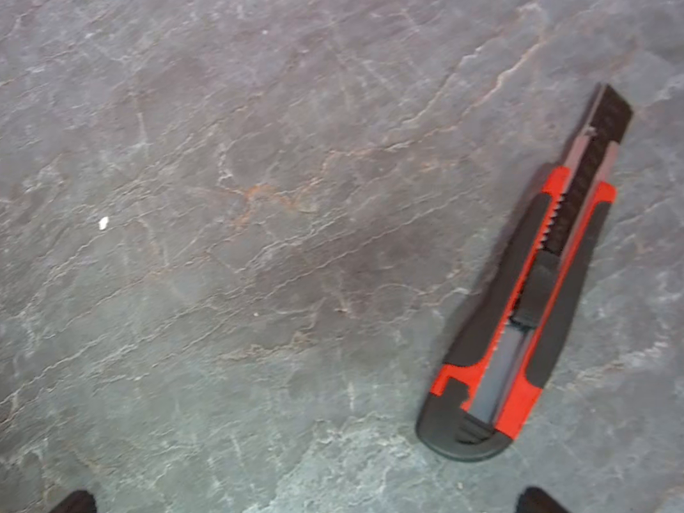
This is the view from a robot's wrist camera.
Q: Need to know how long the red-and-black utility knife at column 500, row 359 is before moving on.
A: About 6.6 inches, I think.
Q: How much distance separates the camera from the red-and-black utility knife at column 500, row 359?
A: That's 8.0 inches.
